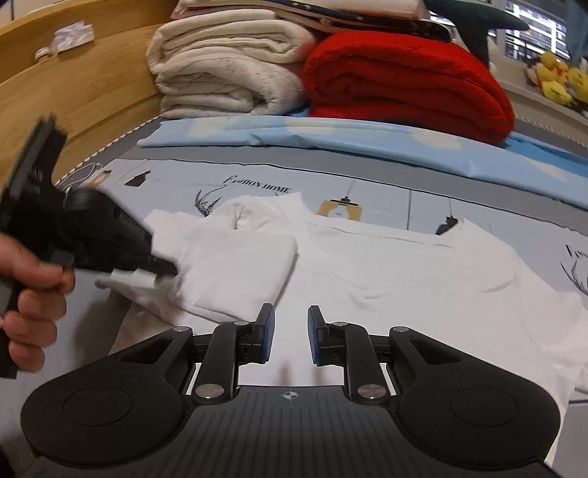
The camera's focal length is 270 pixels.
> Pick the farther one: the point at (413,63) or the point at (331,72).
the point at (331,72)
> For the point at (163,248) and the red blanket at (404,81), whose distance to the camera is larger?
the red blanket at (404,81)
> Of the shirt at (386,268) and the point at (286,371), which is a longer way from the camera?
the shirt at (386,268)
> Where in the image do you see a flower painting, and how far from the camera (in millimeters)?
can't see any flower painting
> i need the depth for the point at (458,138)
[millimeters]
521mm
